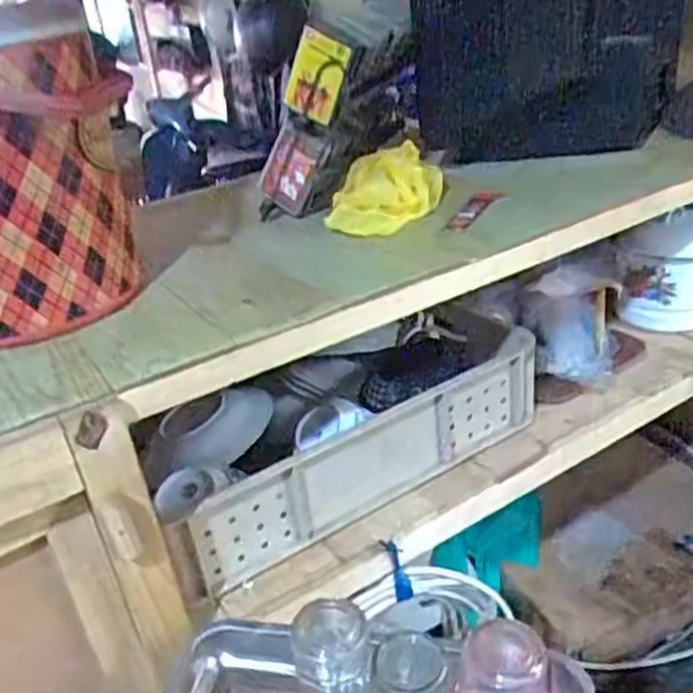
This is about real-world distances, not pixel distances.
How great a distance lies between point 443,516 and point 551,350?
366 mm

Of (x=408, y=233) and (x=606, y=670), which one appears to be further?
(x=606, y=670)

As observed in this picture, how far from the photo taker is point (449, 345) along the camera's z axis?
1144mm

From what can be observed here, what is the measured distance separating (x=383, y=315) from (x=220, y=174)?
5.639 ft

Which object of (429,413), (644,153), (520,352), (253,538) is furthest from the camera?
(644,153)

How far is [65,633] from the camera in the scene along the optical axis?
723 millimetres

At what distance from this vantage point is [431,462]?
0.999 metres

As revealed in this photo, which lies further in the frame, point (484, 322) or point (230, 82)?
point (230, 82)

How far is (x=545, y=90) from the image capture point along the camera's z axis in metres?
0.980

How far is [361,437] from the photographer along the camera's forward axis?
2.976 feet

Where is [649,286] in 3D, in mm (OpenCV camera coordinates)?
(520, -103, 1260)

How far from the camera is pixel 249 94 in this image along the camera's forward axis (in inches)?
102.08

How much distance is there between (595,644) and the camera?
133.5 cm

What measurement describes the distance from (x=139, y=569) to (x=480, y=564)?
91.5 centimetres

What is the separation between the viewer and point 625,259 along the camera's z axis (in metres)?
1.228

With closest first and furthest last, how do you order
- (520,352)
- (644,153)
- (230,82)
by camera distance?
(520,352)
(644,153)
(230,82)

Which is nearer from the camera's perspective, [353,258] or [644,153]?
[353,258]

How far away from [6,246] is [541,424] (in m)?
0.759

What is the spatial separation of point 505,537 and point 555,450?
47.9cm

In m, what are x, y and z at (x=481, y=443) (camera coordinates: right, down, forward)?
(0.192, 0.138, 1.044)

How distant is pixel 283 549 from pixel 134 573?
215 millimetres

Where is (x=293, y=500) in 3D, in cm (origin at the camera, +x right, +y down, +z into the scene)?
(-6.4, 18.7, 89.0)

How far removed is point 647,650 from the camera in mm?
1337
